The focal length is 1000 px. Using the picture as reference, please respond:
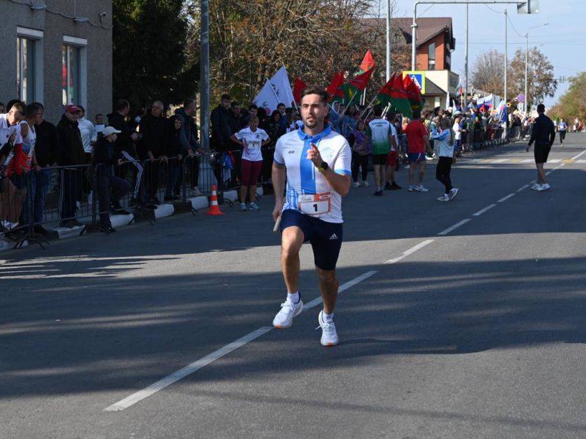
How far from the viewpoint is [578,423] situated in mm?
5524

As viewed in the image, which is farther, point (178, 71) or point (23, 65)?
point (178, 71)

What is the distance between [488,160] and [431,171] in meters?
10.2

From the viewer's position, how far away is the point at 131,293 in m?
9.92

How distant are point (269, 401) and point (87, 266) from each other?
6344 mm

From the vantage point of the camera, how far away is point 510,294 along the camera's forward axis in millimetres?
9789

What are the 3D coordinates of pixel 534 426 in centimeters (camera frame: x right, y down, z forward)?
(132, 113, 547)

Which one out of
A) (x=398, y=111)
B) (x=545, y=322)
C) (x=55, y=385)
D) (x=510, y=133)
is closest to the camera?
(x=55, y=385)

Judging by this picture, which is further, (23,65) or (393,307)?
(23,65)

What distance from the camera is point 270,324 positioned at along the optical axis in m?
8.30

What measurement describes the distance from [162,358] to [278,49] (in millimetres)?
32748

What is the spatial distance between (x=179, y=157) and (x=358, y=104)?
14.1m

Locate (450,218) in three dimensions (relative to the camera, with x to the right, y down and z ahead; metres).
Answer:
(2.74, -0.01, 17.48)

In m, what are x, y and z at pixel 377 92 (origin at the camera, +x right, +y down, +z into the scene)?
(3.80, -5.76, 45.33)

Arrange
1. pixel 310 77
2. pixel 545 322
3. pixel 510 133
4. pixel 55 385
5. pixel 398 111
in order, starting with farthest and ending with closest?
1. pixel 510 133
2. pixel 310 77
3. pixel 398 111
4. pixel 545 322
5. pixel 55 385

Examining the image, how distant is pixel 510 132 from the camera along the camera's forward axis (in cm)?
7352

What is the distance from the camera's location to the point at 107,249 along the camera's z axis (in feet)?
44.2

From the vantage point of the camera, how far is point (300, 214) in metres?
7.43

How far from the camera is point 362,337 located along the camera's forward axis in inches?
307

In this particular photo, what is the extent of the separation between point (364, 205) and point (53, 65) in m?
7.45

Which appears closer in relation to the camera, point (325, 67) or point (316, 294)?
point (316, 294)

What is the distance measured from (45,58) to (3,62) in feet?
6.02

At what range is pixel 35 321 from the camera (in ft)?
28.0
